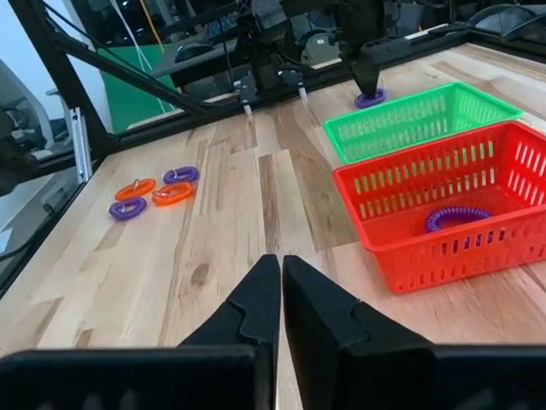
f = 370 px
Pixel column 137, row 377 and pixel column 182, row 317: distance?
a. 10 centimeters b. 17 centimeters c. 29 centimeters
c.
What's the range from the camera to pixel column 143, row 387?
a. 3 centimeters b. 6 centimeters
a.
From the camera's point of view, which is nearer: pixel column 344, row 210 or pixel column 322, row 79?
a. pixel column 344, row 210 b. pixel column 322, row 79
a.
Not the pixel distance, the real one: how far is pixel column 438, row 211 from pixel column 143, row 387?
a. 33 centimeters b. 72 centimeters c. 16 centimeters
a.
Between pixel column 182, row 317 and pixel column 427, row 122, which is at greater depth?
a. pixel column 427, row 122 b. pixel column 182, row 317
a.
